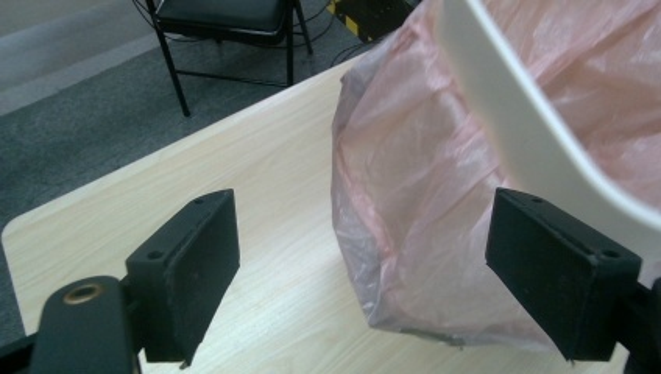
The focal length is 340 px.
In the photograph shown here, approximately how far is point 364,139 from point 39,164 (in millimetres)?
1481

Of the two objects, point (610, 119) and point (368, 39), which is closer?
point (610, 119)

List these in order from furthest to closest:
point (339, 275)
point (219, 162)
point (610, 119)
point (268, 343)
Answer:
point (219, 162)
point (339, 275)
point (268, 343)
point (610, 119)

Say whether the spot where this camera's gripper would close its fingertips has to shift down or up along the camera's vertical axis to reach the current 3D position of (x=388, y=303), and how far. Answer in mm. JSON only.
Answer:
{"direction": "down", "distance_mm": 59}

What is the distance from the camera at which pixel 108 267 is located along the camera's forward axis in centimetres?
42.3

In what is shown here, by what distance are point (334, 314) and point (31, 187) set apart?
4.345 ft

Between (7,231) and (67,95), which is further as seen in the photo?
(67,95)

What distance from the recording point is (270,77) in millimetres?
1438

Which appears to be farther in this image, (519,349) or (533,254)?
(519,349)

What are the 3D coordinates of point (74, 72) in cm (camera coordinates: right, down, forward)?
(-108.9, -48.6, 142.1)

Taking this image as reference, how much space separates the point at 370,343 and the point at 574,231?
367 millimetres

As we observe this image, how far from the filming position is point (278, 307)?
0.410 meters

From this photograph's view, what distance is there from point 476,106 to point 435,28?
0.054 metres

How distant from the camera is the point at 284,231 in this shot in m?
0.453

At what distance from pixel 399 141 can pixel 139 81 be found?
5.025 ft

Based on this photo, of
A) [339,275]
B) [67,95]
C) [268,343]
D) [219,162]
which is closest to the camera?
[268,343]

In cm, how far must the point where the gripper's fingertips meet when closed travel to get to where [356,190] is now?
12.3

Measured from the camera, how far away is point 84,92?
1.378 metres

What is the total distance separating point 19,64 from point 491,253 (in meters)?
1.979

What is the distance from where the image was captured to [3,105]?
133.8 centimetres

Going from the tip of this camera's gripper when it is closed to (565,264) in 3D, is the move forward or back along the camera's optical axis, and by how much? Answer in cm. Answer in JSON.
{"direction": "back", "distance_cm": 4.4}

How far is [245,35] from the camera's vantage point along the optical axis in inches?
39.53

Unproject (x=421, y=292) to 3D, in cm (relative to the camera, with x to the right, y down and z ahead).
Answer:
(4.8, 5.6, 17.9)

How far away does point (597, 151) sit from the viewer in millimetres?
230

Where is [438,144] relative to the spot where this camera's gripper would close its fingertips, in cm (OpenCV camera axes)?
(4.7, -3.0, 6.4)

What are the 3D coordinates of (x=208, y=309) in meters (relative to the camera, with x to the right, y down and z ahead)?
(-0.028, 0.028, 0.078)

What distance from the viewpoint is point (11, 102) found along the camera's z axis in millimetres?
1346
